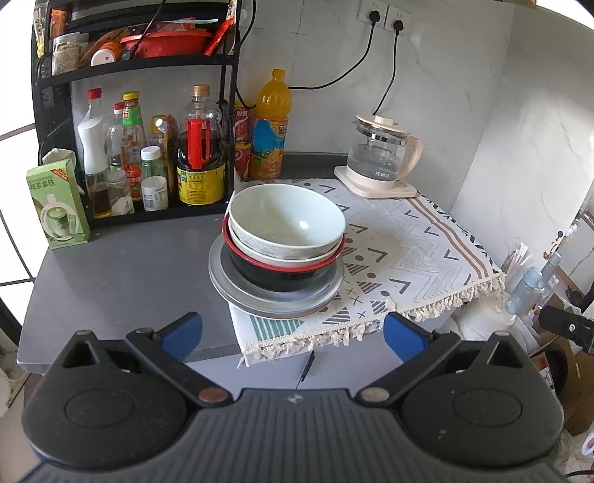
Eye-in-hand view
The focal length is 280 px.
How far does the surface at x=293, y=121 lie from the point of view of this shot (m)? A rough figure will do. 0.70 meters
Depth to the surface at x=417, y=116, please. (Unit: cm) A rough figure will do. 82 centimeters
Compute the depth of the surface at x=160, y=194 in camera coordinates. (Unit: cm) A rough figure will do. 50 centimeters
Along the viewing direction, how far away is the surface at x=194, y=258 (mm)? 454 millimeters
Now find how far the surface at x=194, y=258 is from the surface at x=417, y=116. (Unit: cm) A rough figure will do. 85 centimeters
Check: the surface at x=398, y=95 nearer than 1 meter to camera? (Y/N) Y
